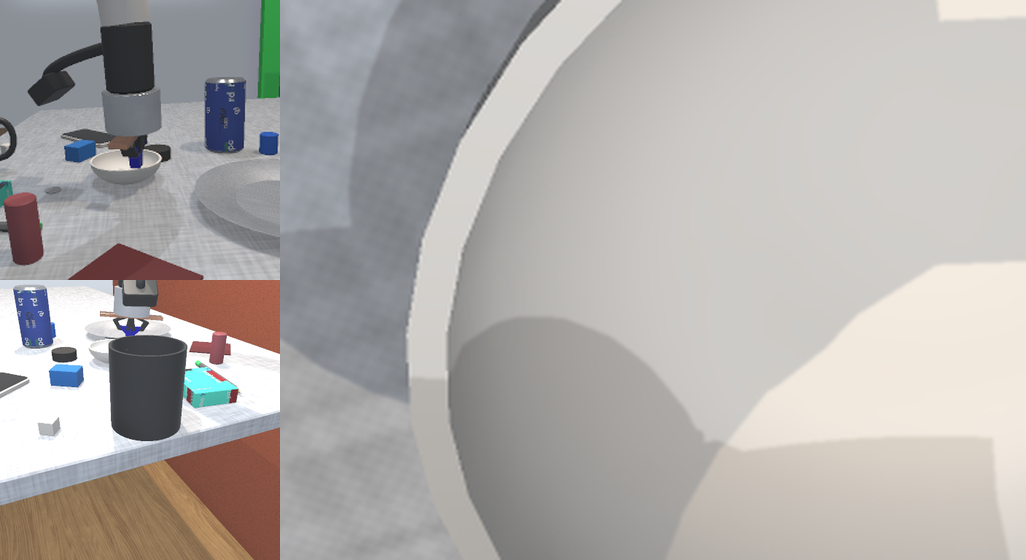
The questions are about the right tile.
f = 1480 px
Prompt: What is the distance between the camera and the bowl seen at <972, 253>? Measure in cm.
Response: 14.1 centimetres

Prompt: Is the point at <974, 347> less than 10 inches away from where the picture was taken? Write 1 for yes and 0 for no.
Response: 1

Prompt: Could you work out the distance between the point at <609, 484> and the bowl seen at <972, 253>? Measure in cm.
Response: 4.1 centimetres

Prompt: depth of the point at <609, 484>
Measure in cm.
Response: 14.1 centimetres

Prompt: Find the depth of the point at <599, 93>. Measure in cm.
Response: 12.1 centimetres

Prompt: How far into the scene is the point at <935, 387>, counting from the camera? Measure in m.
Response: 0.150 metres

